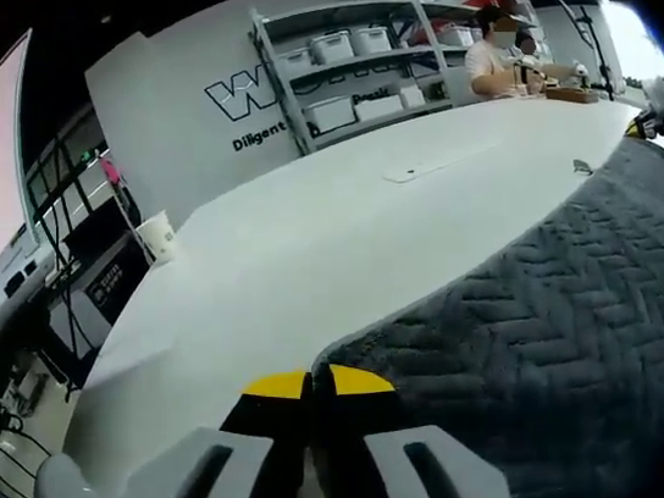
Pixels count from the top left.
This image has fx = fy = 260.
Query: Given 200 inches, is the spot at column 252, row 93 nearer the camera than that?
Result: Yes.
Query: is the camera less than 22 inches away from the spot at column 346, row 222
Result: Yes.
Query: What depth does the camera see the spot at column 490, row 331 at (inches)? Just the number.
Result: 4.0
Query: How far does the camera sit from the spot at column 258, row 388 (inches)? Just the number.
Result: 3.3
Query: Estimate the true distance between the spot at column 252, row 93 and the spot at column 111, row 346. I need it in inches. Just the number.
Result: 100.7
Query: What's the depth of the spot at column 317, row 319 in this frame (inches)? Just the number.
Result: 6.3
